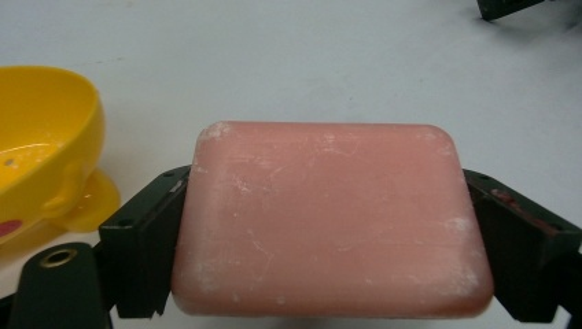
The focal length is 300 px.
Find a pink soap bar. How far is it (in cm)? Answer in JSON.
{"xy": [330, 228], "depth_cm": 7.1}
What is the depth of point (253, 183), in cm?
7.6
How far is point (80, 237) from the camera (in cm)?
14.5
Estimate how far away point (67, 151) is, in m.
0.106
